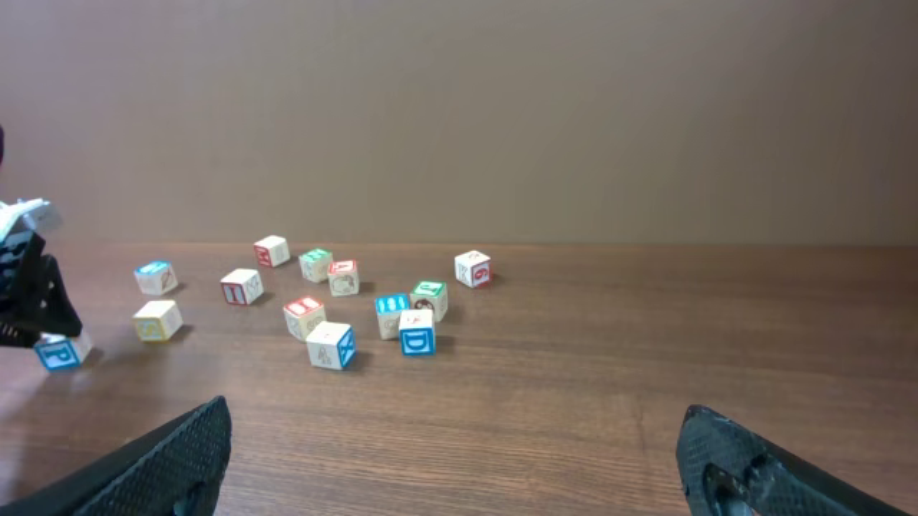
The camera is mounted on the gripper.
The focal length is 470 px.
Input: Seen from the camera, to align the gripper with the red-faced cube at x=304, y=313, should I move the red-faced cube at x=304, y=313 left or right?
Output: right
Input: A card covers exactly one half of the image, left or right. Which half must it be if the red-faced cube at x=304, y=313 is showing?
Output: right
